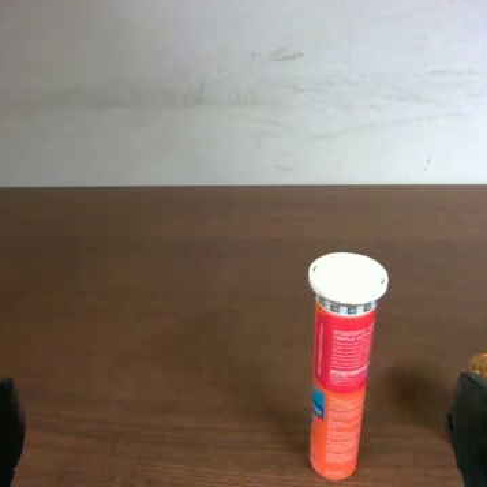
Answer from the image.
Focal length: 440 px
Operator: In the direction the gripper is pointing, how far off is the white cap at (348, 278)? No need to be exact.
Robot: 90 millimeters
Operator: Sideways distance, fingertips to the white cap at (348, 278)? No need to be exact.
Robot: right 46 millimeters
